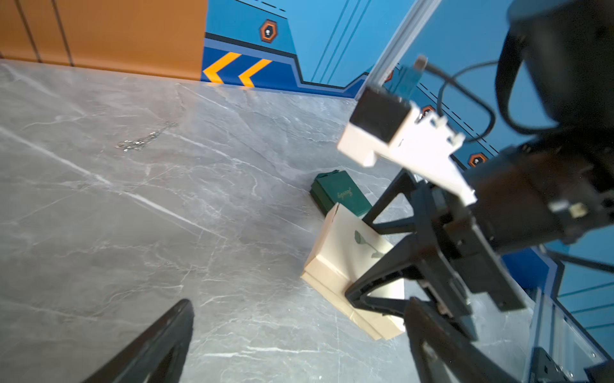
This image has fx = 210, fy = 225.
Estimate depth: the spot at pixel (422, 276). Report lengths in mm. 126 millimetres.
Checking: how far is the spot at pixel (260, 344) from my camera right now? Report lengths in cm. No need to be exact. 23 centimetres.
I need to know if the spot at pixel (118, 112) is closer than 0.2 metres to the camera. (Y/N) N.
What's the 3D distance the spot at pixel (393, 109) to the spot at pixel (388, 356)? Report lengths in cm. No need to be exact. 30 centimetres.
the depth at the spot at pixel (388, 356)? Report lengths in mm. 281 millimetres.
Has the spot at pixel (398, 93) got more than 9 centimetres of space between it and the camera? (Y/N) Y.
